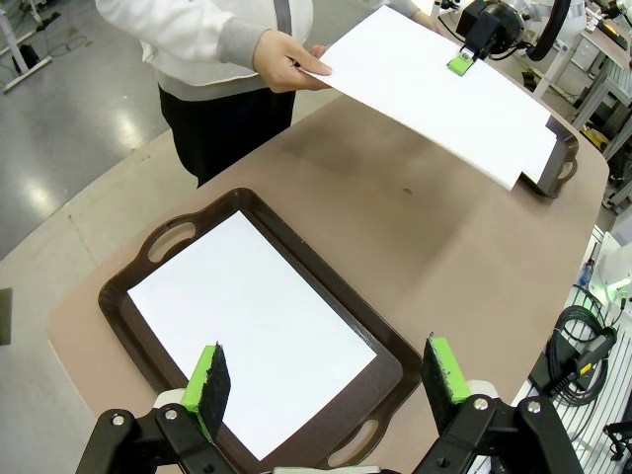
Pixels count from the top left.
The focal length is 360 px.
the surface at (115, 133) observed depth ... 171.2 centimeters
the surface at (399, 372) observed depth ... 45.7 centimeters
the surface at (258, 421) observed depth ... 41.2 centimeters
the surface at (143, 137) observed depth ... 170.8 centimeters
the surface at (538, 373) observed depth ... 57.2 centimeters
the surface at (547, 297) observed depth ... 53.3 centimeters
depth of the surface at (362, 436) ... 41.5 centimeters
